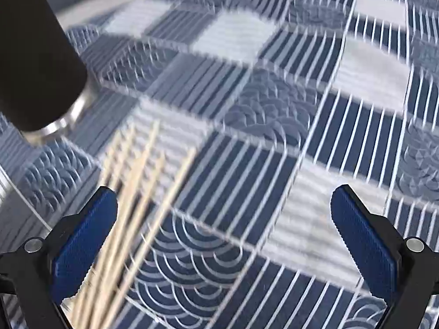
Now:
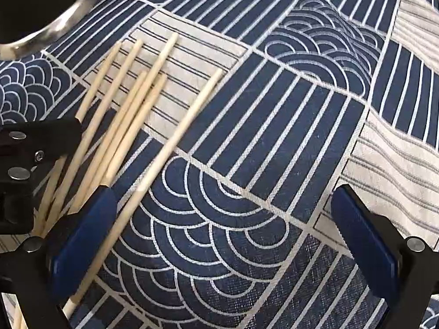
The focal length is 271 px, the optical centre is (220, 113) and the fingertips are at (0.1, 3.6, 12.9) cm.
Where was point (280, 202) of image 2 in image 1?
[236, 234]
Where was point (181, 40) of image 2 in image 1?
[163, 123]
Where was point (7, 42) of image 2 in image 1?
[31, 130]
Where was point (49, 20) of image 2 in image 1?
[62, 112]
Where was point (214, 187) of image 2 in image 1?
[193, 229]
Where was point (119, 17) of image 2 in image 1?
[116, 107]
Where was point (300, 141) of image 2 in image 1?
[249, 192]
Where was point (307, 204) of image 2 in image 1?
[256, 234]
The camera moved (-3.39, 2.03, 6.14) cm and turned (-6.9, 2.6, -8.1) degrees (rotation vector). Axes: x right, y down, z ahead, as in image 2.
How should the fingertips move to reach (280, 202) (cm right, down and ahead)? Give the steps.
In image 1: (236, 234)
Lens distortion: significant, but it mostly cancels in the depth
With the camera's turn undone = (236, 234) rotated by (6.9, -2.6, 8.1) degrees = (209, 197)
Parallax in x = 209 - 280 = -71 px
Pixels from centre = 209 - 220 = -11 px
Depth = (focal length * move right - pixels from centre * move ahead) / parallax = (271 * (-3.39) - (-11) * 6.14) / (-71) = (-918.69 - (-67.54)) / (-71) = -851.15 / (-71) = 12.0 cm
Right of the camera ≈ 2.8 cm
Down from the camera ≈ 4.2 cm
Offset = (right, down, depth) - fingertips = (2.8, 4.2, 12.0) - (0.1, 3.6, 12.9) = (2.7, 0.6, -0.9) cm
Between the fingers? maybe
